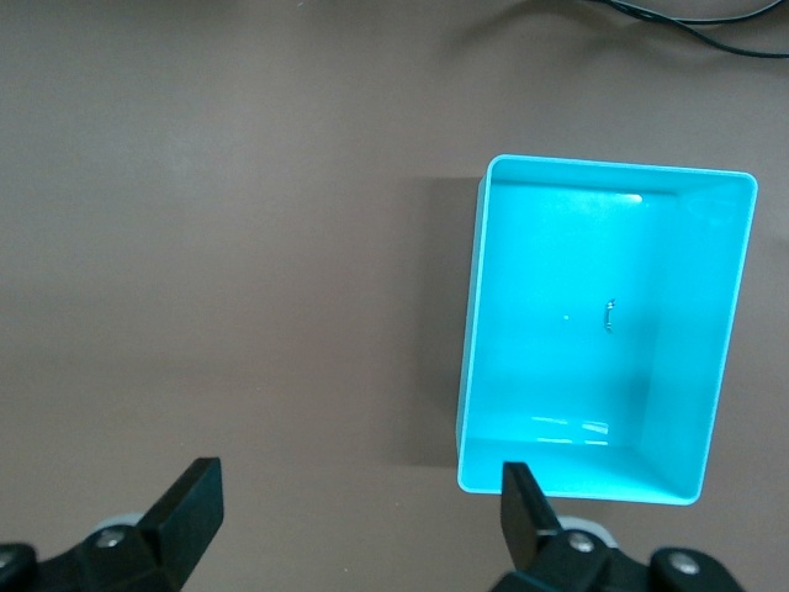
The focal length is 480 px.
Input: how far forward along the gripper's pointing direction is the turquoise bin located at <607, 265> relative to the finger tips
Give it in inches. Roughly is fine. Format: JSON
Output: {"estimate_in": 15}
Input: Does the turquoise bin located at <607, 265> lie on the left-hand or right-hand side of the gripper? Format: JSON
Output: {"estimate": "right"}
